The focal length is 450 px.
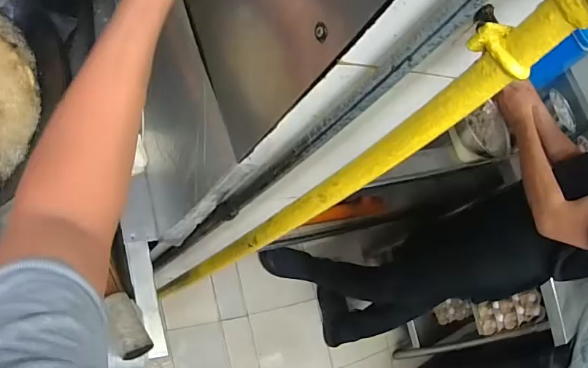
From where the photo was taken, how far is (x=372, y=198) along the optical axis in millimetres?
1789

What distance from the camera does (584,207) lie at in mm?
771

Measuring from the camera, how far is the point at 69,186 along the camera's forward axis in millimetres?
305

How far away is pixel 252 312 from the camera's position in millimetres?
1511

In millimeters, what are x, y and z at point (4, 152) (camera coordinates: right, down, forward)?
(-390, -34, 518)

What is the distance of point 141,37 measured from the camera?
0.34 metres

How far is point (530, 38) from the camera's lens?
25.6cm

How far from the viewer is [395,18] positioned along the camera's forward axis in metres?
0.28

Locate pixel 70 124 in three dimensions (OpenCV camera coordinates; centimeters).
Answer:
(-17.2, -4.4, 31.6)

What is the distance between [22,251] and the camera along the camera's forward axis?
285 millimetres

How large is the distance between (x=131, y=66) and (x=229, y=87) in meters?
0.23

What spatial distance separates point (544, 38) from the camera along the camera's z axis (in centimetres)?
25.1

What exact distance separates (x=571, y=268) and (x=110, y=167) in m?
0.95

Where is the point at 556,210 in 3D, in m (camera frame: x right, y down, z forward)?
(0.541, 0.071, 0.805)
